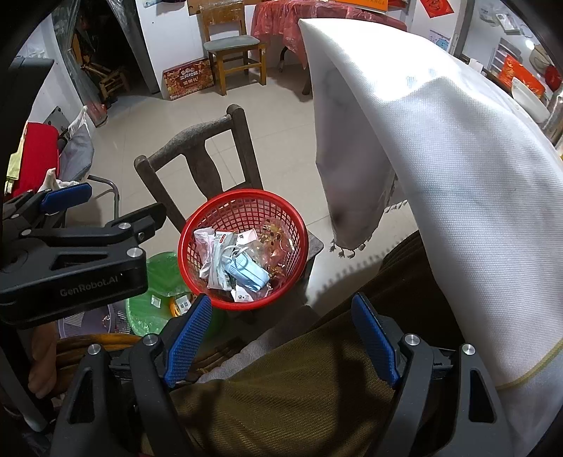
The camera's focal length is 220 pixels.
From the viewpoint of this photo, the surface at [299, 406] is 10 cm away.
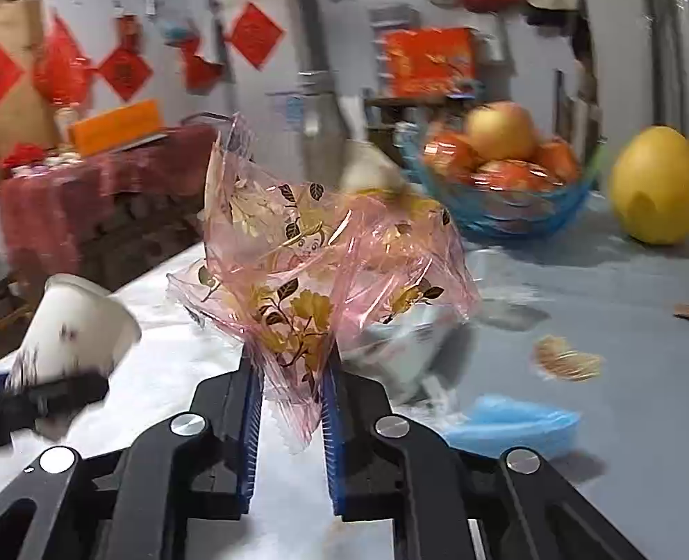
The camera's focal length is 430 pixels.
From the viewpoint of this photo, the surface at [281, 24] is 212 cm away.
